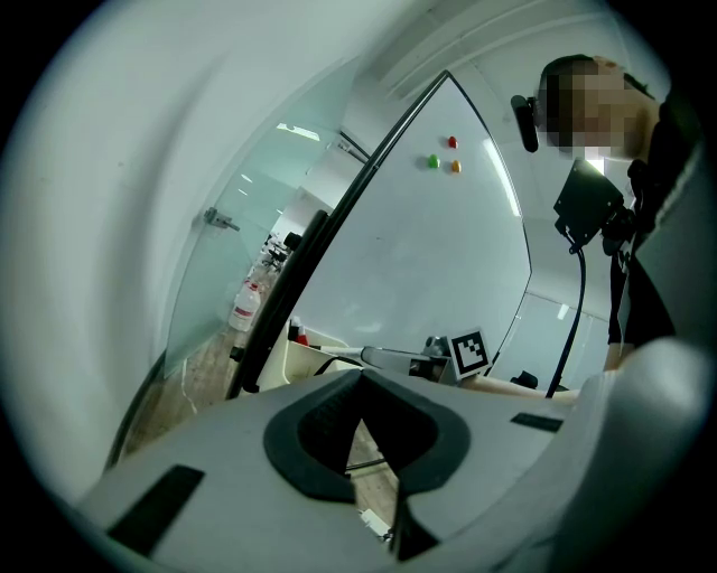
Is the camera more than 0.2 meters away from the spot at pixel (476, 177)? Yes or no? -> yes
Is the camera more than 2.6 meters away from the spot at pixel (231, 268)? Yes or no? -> no
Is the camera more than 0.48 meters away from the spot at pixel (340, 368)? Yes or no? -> no
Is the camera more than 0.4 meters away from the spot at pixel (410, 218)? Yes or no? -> no
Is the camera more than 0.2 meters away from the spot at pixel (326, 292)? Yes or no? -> yes
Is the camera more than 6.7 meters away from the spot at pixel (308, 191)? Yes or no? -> no
